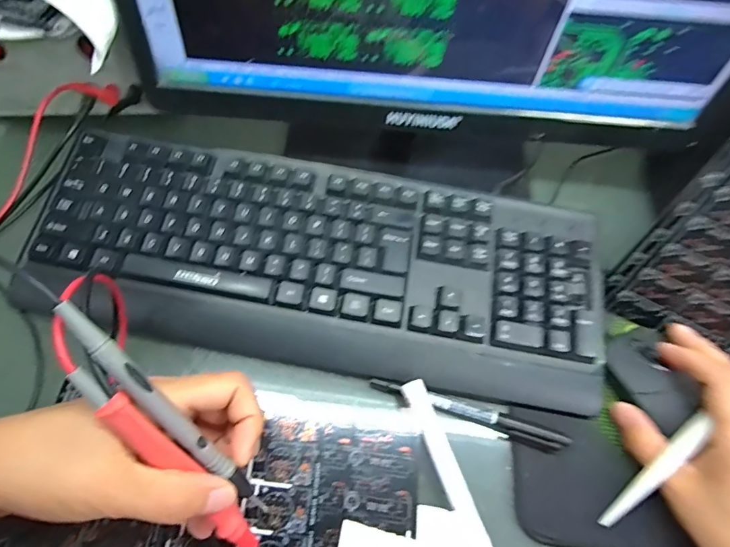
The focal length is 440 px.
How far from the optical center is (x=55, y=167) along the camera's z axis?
1.158ft

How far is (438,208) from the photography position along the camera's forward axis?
354mm

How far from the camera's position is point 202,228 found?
33.0 centimetres

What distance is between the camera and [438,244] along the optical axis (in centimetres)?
34.0

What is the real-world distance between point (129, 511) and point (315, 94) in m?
0.300

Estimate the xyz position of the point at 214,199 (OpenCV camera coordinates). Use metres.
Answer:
(-0.119, -0.059, 0.339)

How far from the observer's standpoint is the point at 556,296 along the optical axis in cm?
33.3

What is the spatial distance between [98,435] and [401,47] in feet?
0.978

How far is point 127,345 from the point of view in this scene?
0.309m

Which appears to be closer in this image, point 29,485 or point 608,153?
point 29,485

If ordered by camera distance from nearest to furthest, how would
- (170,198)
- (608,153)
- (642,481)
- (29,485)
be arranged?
(29,485)
(642,481)
(170,198)
(608,153)

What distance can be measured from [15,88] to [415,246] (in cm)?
38.4

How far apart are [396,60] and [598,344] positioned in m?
0.251

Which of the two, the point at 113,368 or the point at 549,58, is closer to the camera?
the point at 113,368

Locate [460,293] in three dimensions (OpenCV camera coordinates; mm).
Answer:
(71, 15, 331)

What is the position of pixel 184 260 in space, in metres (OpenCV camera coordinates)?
(-0.137, -0.010, 0.322)

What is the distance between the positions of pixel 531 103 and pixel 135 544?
1.284 feet

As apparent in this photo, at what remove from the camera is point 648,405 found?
0.309 m

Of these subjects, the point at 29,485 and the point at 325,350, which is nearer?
the point at 29,485

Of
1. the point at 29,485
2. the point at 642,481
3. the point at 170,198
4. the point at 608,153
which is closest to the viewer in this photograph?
the point at 29,485

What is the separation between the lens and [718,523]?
264mm

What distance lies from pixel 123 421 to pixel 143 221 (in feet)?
0.620

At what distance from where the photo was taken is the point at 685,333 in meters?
0.330
